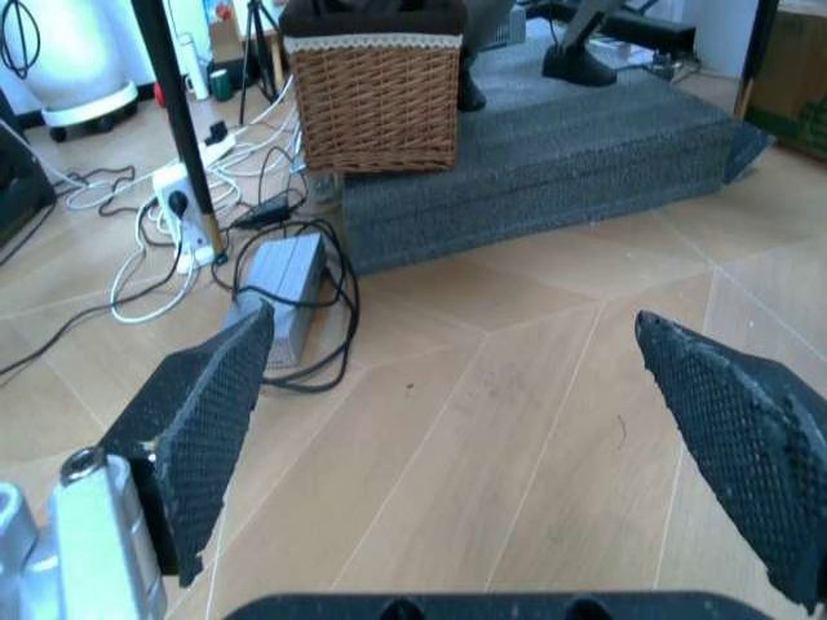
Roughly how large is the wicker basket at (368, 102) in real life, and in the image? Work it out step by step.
True span ~ 28.5 cm
Edges: (298, 105), (454, 100)
Span in pixels = sqrt((454 - 298)**2 + (105 - 100)**2) = 156 px
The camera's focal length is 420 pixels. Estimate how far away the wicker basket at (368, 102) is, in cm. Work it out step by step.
Distance = focal length * true span / span in pixels = 420 * 28.5 / 156 = 76.7 cm
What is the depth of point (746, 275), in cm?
68.4
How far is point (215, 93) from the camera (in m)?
1.987
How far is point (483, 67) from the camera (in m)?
1.256
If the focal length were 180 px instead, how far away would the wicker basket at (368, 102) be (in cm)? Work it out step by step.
Distance = focal length * true span / span in pixels = 180 * 28.5 / 156 = 32.9 cm
